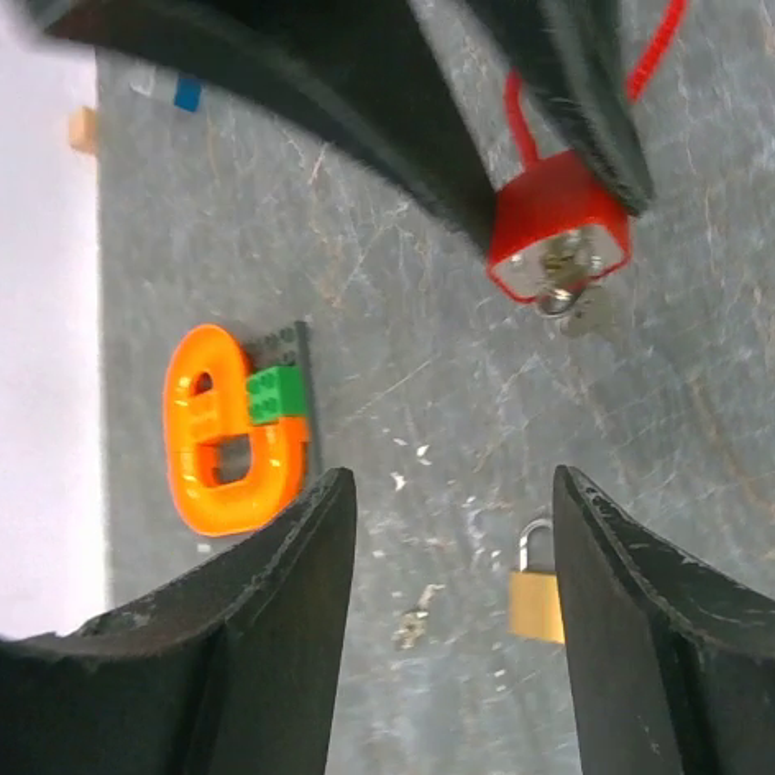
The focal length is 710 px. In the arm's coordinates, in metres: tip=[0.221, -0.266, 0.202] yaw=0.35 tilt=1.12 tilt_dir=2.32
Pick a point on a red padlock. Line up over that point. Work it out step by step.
Red padlock: pixel (559, 206)
Spot straight below the gripper: (740, 472)
Gap right in the image ≈ 0.013 m (measured in the arm's xy plane; from this camera angle, the point appears left of the landing spot)
Gap up in the image ≈ 0.064 m
Image right, in the arm's axes = (cos(yaw), sin(yaw)) = (cos(0.35), sin(0.35)) = (0.939, 0.343)
Image up, in the arm's axes = (-sin(yaw), cos(yaw)) = (-0.343, 0.939)
Move = gap right × image right + gap up × image up = 0.013 × (0.939, 0.343) + 0.064 × (-0.343, 0.939) = (-0.010, 0.065) m
Goal = tip + move = (0.221, -0.266) + (-0.010, 0.065) = (0.211, -0.201) m
Distance to move = √((-0.010)² + 0.065²) = 0.066 m
Lined up to begin with (within 0.02 m)? 0.066 ≥ 0.02, so no
